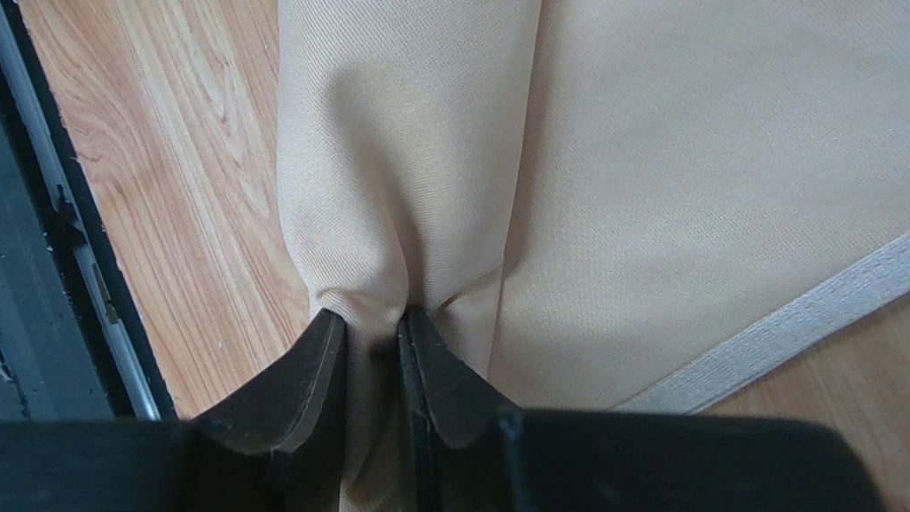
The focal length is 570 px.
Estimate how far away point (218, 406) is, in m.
0.084
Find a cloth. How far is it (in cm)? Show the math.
Pixel: (613, 125)
Edge pixels: (285, 236), (902, 236)
Span in the image = 902 - 285 = 617 px
Real span ≈ 12.5 cm
Distance from the camera = focal length * real span / span in the image = 570 * 12.5 / 617 = 11.5 cm
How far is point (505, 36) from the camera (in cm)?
12.8
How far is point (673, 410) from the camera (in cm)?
13.3
